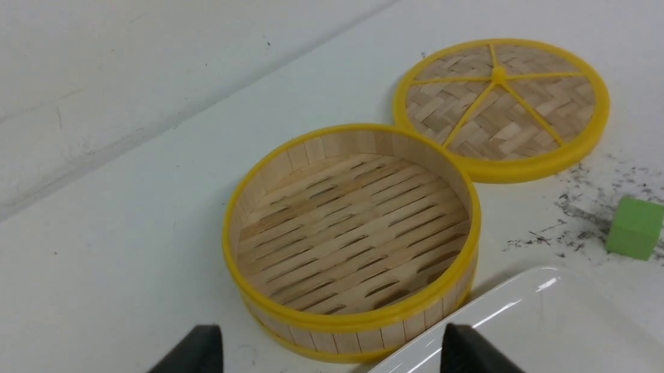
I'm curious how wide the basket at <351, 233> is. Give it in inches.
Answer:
8.8 inches
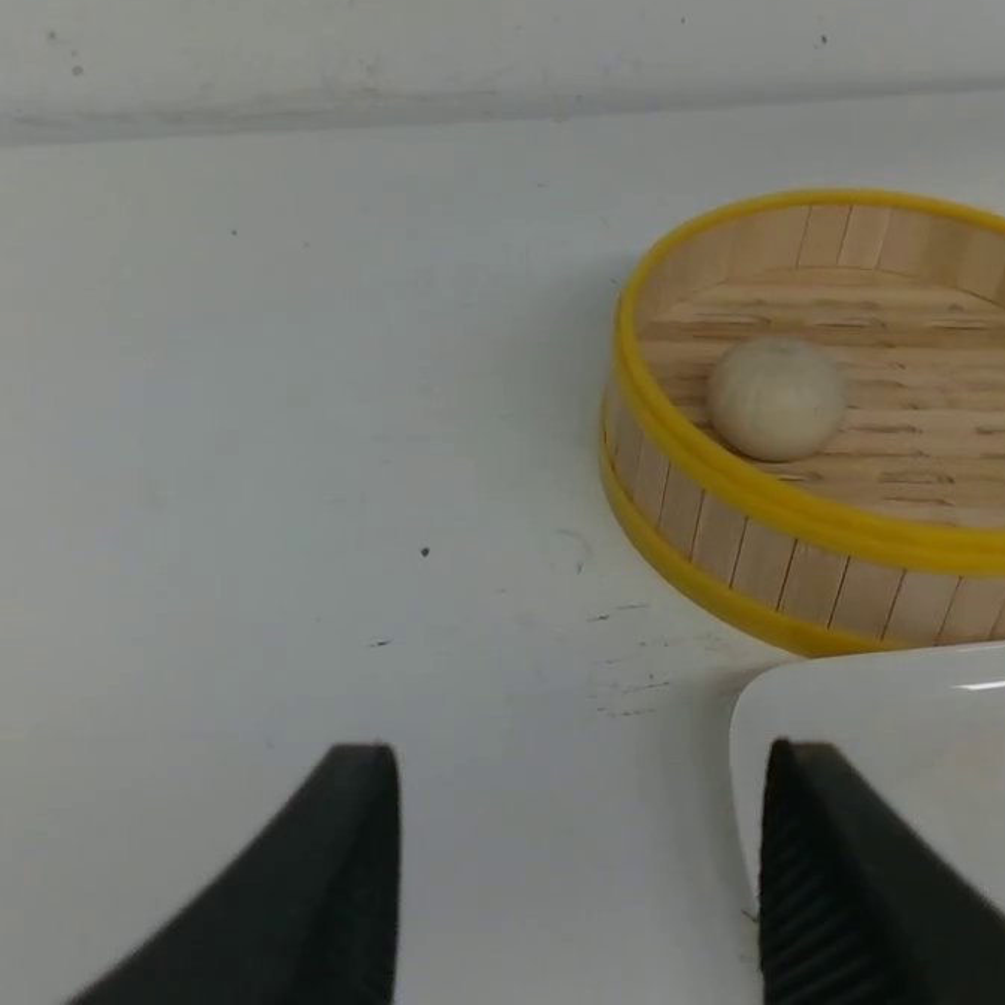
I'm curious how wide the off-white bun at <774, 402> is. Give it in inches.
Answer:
2.0 inches
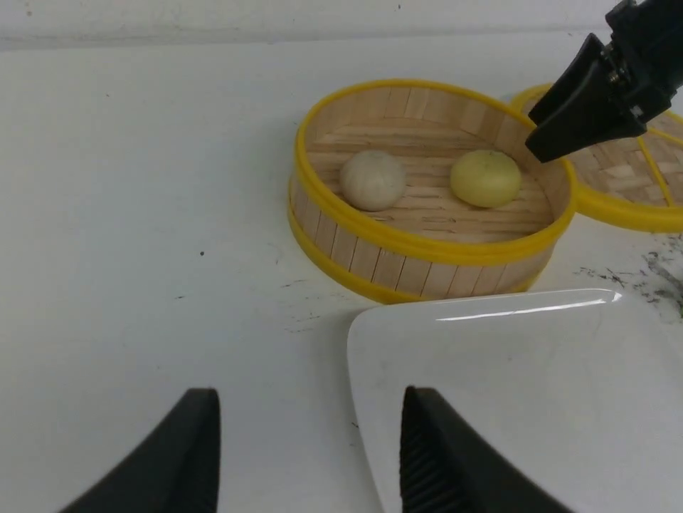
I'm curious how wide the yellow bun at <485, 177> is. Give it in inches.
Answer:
2.2 inches
